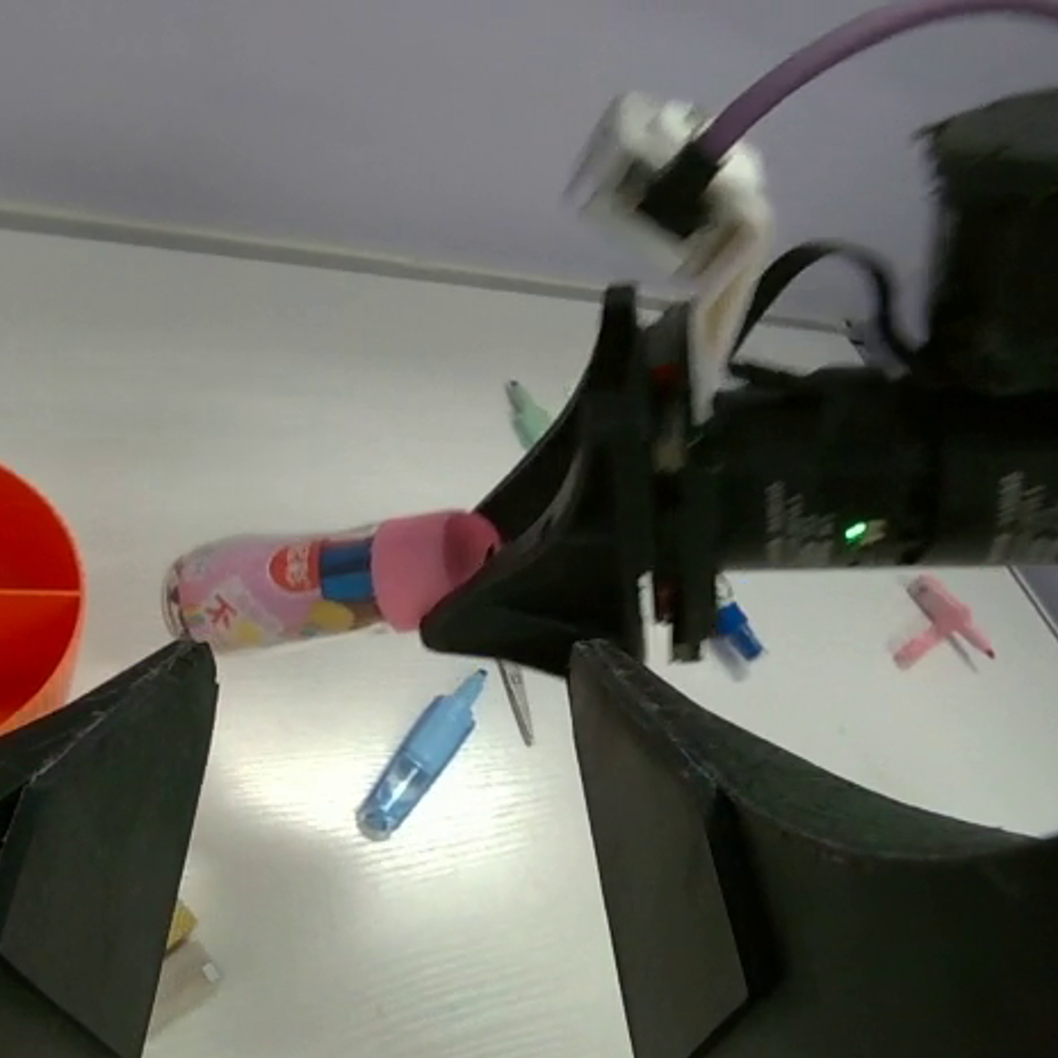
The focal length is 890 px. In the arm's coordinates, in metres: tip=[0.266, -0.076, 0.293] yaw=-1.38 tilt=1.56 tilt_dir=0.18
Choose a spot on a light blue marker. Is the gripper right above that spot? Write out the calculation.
Light blue marker: pixel (434, 739)
Spot straight below the gripper: (163, 1009)
Gap right in the image: about 0.115 m
Gap up in the image: about 0.135 m
Image right, in the arm's axes = (cos(yaw), sin(yaw)) = (cos(-1.38), sin(-1.38)) = (0.190, -0.982)
Image up, in the arm's axes = (-sin(yaw), cos(yaw)) = (0.982, 0.190)
Move = gap right * image right + gap up * image up = 0.115 * (0.190, -0.982) + 0.135 * (0.982, 0.190) = (0.154, -0.087) m
Goal = tip + move = (0.266, -0.076) + (0.154, -0.087) = (0.420, -0.163) m
Length of the move = sqrt(0.154^2 + (-0.087)^2) = 0.177 m
Lined up (within 0.02 m)? 0.177 >= 0.02, so no
